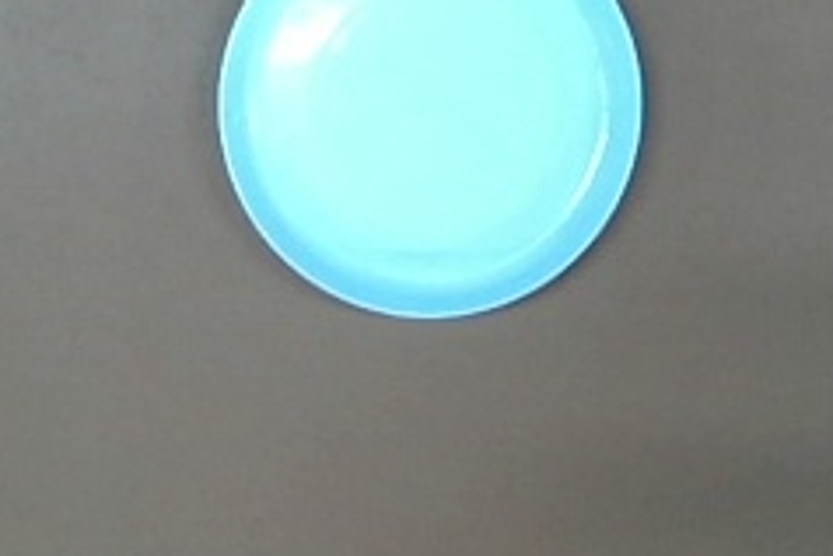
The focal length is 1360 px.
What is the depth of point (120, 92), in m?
0.618
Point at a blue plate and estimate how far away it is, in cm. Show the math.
Pixel: (432, 92)
Endpoints: (222, 104), (642, 104)
Size in pixels = 642 - 222 = 420 px
True size ≈ 18.5 cm
Distance = focal length · true size / size in pixels = 1360 · 18.5 / 420 = 59.9 cm
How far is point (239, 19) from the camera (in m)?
0.612
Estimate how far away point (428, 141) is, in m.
0.608
